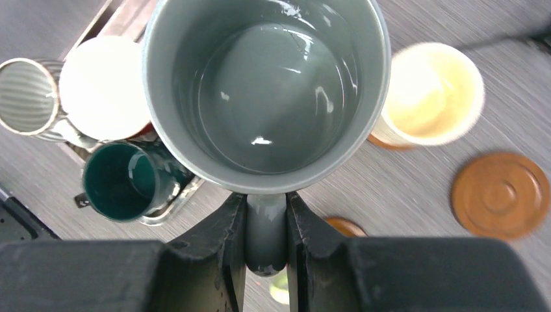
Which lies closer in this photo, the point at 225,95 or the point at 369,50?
the point at 369,50

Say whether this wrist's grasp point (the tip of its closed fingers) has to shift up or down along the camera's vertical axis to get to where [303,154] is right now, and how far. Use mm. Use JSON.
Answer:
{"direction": "up", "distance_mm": 21}

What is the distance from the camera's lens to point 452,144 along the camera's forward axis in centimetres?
34.8

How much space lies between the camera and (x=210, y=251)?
68mm

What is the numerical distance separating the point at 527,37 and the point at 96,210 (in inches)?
20.98

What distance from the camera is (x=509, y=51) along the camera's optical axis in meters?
0.34

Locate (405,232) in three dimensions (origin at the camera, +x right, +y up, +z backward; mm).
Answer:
(172, -94, -359)

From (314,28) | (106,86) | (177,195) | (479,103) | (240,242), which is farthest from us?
(177,195)

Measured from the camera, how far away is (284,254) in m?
0.12

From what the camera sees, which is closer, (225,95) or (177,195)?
(225,95)

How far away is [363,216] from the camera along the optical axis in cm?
36.3

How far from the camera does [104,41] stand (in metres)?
0.30

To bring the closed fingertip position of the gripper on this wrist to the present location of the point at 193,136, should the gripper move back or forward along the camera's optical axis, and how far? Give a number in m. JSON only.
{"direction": "back", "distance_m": 0.025}

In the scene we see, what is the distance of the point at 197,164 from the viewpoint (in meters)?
0.11

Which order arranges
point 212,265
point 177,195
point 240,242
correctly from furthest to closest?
point 177,195, point 240,242, point 212,265

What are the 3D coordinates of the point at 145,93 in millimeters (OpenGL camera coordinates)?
(-47, 24, -102)

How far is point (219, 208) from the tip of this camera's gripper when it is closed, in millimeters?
42

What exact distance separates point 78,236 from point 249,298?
0.26 meters

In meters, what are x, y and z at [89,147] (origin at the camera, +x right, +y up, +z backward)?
(-0.219, 0.015, -0.336)

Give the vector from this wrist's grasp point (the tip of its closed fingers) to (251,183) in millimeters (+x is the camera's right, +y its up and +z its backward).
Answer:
(-5, 9, 42)

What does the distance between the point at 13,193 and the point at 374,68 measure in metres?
0.52

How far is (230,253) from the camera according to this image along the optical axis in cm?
8.4

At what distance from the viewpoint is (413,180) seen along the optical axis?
0.35 m

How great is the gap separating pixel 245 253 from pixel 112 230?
0.36m

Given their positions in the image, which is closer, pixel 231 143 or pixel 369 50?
pixel 369 50

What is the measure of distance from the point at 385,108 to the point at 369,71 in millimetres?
168

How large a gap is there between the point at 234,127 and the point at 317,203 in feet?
0.81
